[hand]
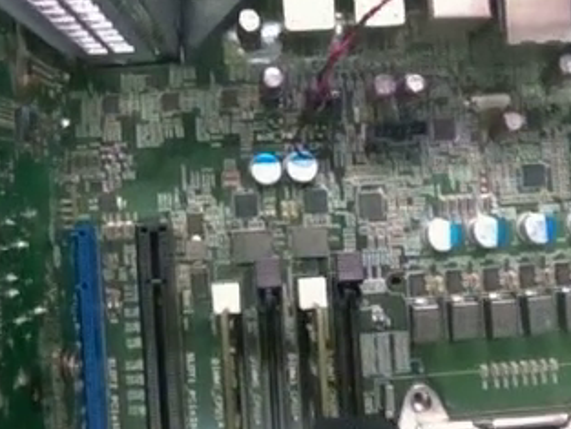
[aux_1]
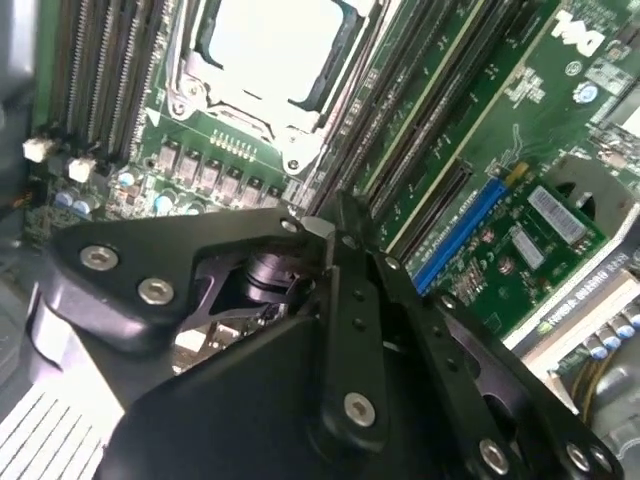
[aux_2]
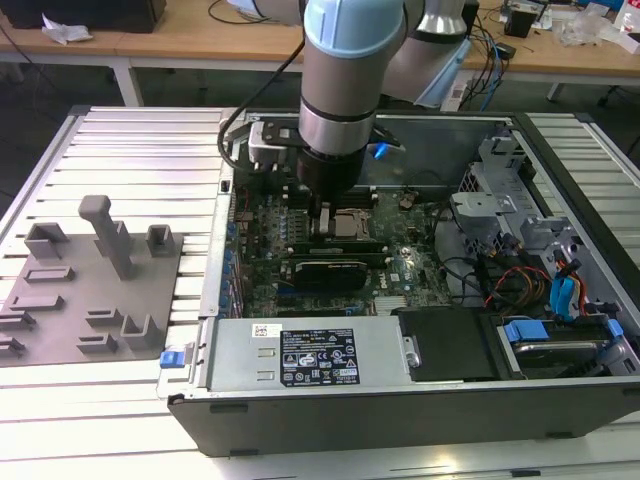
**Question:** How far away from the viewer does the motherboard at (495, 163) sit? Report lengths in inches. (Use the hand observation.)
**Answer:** 7.7 in

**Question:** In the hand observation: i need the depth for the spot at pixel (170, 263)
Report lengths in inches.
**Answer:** 7.5 in

